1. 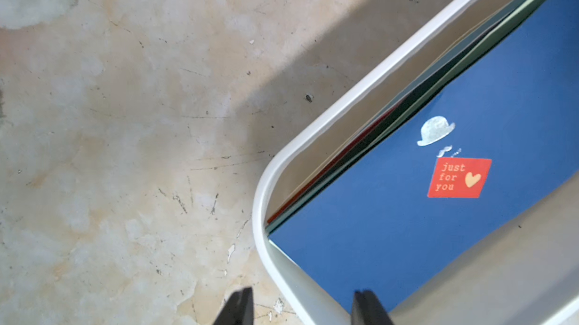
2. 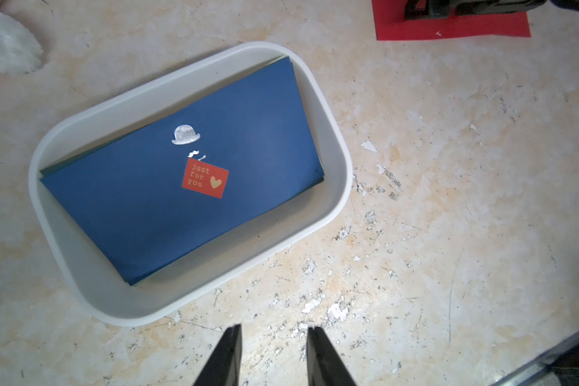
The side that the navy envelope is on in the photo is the left.
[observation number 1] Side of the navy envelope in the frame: right.
